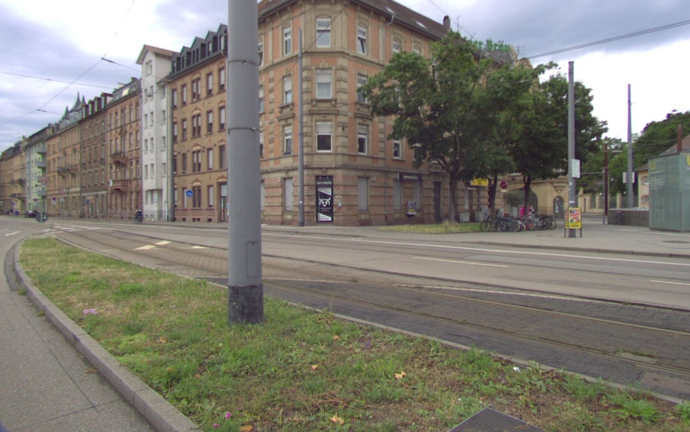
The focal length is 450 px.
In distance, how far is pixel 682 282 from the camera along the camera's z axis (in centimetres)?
867

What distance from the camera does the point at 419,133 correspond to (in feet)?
85.5

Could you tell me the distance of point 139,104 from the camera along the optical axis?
53.2m

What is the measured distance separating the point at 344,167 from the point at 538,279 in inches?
875

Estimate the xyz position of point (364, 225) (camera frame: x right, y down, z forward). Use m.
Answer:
(1.41, 0.63, 32.37)

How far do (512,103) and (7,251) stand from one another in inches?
952

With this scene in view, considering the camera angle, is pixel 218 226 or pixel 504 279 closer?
pixel 504 279

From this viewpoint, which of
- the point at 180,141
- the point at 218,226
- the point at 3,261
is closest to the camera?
the point at 3,261

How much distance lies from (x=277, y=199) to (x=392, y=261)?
855 inches

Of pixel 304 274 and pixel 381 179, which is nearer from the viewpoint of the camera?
pixel 304 274

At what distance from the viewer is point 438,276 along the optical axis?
9778 millimetres

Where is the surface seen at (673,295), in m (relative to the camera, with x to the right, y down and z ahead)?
(5.27, 1.23, 7.25)

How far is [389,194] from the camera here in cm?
3421

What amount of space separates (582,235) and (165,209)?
40.5 m

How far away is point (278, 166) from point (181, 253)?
1828cm

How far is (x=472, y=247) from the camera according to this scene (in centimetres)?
1756

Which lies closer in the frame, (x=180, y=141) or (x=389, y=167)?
(x=389, y=167)

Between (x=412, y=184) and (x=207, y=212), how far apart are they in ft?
61.4

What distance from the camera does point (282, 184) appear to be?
32.8 m

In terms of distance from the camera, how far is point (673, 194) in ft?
84.6

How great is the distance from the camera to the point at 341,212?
101ft

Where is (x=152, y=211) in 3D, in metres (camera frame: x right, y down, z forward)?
(-21.32, -0.47, 50.38)

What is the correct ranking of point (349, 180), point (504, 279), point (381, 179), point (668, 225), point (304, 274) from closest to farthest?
point (504, 279)
point (304, 274)
point (668, 225)
point (349, 180)
point (381, 179)
